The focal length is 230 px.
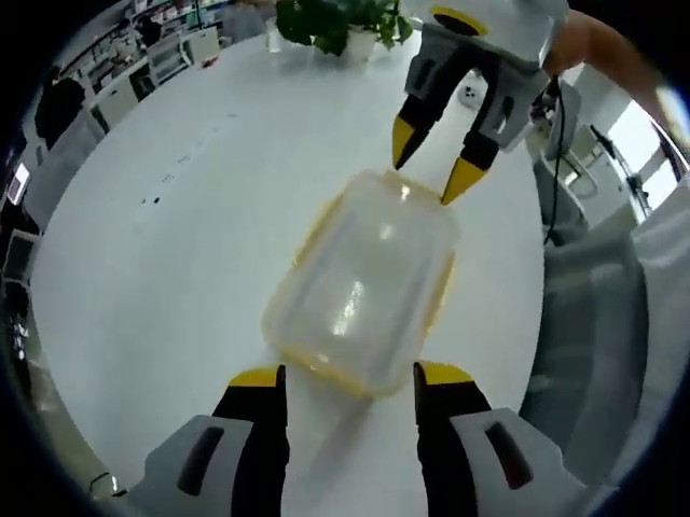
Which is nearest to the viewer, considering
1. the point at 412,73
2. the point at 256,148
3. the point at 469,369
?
the point at 412,73

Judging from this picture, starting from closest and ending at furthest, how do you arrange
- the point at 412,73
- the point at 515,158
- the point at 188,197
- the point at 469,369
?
the point at 412,73 → the point at 469,369 → the point at 188,197 → the point at 515,158

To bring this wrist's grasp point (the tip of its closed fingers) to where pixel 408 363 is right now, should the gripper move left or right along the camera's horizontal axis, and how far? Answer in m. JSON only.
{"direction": "right", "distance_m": 0.060}

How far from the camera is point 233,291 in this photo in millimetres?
218

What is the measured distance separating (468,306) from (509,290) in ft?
0.256

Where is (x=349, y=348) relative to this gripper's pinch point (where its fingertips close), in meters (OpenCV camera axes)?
(0.002, 0.036, 0.087)

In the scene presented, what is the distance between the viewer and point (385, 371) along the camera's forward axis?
0.205m

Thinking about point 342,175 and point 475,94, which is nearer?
point 342,175

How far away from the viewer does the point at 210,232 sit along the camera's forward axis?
240mm

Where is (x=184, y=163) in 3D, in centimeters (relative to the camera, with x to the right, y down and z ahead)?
(-27.3, -15.8, 27.9)

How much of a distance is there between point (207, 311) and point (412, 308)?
0.721ft

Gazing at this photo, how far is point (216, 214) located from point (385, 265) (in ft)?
0.710

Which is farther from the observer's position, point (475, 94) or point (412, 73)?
point (475, 94)

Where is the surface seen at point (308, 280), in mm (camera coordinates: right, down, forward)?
(-43, 22, 232)

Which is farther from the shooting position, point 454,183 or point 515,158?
point 515,158

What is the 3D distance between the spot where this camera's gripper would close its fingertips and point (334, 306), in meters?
0.102

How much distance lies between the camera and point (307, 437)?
0.171m

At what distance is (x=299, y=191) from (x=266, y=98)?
0.905ft

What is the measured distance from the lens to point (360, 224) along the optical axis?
0.863ft

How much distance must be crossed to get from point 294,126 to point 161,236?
0.266 metres

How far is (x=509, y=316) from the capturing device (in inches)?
9.39

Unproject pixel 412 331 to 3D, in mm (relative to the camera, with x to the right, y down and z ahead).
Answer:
(63, 74, 223)

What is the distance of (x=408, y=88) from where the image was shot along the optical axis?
137 millimetres

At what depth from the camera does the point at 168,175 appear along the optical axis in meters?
0.268

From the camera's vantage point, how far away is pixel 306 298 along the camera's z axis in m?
0.225

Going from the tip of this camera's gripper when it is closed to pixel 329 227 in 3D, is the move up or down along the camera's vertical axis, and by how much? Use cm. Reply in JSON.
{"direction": "up", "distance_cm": 8.6}

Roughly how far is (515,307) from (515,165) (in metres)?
0.319
